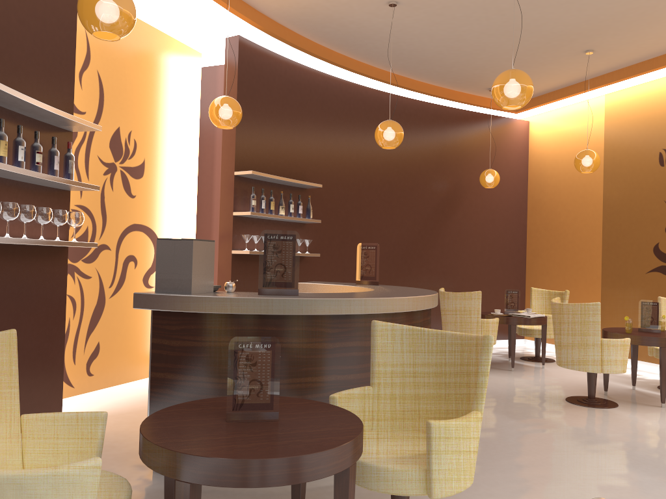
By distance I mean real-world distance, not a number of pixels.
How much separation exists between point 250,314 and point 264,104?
3929 millimetres

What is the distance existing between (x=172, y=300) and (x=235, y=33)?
13.7 ft

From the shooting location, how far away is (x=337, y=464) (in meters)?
2.02

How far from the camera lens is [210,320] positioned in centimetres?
344

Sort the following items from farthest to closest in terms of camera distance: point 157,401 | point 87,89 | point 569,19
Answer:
1. point 569,19
2. point 87,89
3. point 157,401

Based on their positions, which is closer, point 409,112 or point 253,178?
point 253,178

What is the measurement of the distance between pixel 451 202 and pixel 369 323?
5714 mm

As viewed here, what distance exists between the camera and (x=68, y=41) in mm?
4272

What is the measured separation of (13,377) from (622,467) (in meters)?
3.70

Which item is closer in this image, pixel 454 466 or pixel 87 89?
pixel 454 466

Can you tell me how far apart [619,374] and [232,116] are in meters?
5.70

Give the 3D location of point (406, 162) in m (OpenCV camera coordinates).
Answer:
(1.10, -1.30, 8.60)

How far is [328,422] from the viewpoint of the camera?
2.32 metres

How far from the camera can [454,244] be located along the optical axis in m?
9.10

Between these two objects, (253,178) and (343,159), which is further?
(343,159)

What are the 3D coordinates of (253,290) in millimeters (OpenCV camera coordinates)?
(-918, 476, 6643)

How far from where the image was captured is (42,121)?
4.01m

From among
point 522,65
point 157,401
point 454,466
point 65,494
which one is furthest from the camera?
point 522,65

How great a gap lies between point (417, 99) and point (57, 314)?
20.4ft

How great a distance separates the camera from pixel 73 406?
5000mm

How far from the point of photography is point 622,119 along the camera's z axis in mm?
8154

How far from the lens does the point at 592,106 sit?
28.3 ft

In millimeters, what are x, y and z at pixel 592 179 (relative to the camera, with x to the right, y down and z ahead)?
(3862, -1039, 8574)
